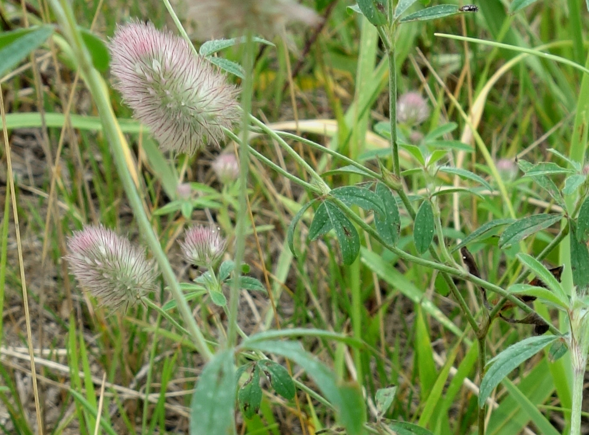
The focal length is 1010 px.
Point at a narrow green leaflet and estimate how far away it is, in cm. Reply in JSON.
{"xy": [511, 362], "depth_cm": 14.5}
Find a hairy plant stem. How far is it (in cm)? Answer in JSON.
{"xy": [243, 189], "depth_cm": 11.4}
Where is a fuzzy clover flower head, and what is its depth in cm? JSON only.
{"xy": [171, 88], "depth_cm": 14.5}
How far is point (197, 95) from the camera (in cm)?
14.7
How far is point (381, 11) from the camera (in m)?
0.153
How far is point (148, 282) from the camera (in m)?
0.157
